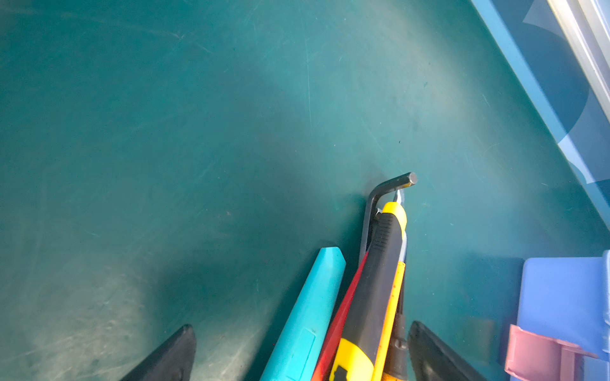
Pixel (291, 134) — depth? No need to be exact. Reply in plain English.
From the lens, pixel (291, 134) is about 16 cm away.
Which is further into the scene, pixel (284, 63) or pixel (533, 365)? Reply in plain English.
Of the pair pixel (284, 63) and pixel (533, 365), the one farther out is pixel (533, 365).
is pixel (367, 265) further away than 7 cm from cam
Yes
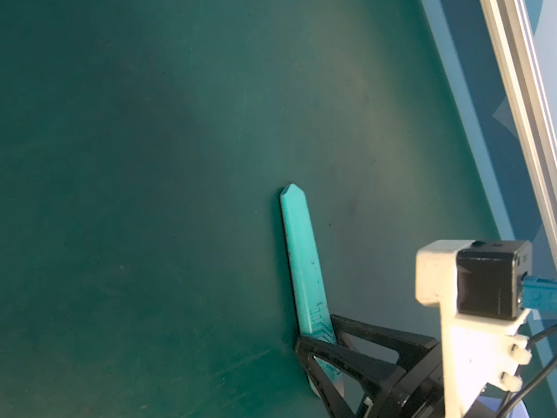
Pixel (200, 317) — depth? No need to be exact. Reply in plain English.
From the lens, pixel (200, 317) is about 22 cm away.
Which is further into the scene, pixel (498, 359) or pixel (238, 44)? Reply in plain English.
Of the pair pixel (498, 359) and pixel (238, 44), the one farther out is pixel (238, 44).
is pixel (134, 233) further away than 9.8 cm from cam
Yes
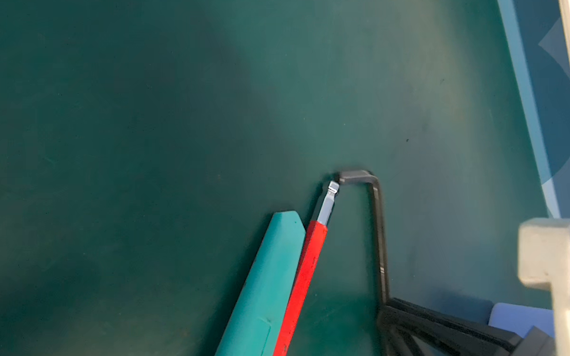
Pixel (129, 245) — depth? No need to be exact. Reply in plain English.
From the lens, pixel (129, 245) is about 13 cm away.
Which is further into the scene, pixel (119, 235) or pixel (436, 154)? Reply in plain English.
Of the pair pixel (119, 235) and pixel (436, 154), the one farther out is pixel (436, 154).
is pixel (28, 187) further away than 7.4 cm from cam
Yes
